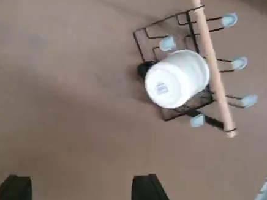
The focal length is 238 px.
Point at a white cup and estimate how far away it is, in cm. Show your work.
Location: (176, 79)
Endpoints: (164, 58), (190, 99)
Size in the image = √((190 - 164)² + (99 - 58)²) = 49 px
True size ≈ 8.7 cm
Distance = focal length · true size / size in the image = 238 · 8.7 / 49 = 42.3 cm
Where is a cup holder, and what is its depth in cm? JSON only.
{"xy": [210, 72], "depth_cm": 39.2}
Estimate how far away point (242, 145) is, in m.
0.618
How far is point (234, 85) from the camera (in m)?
0.584
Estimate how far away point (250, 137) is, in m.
0.616
